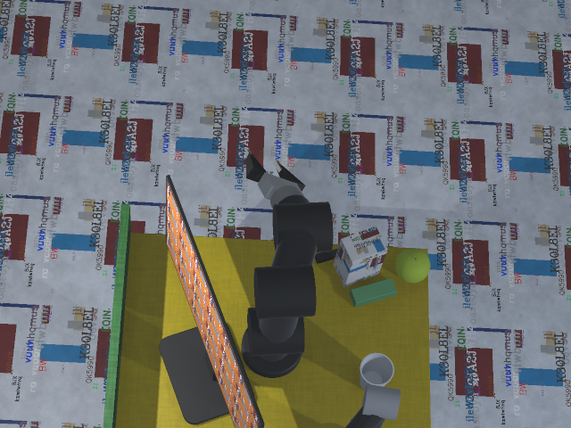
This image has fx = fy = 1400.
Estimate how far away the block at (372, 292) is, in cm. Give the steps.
True span ≈ 10.8 cm
Endpoints: (352, 298), (394, 286)
Apparent span = √((394 − 352)² + (298 − 286)²) = 44 px
Distance = focal length × true span ÷ apparent span = 1400 × 10.8 ÷ 44 = 343.6 cm
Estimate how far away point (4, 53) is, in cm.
451.2
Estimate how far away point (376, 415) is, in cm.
280.0
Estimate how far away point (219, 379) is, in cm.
303.3
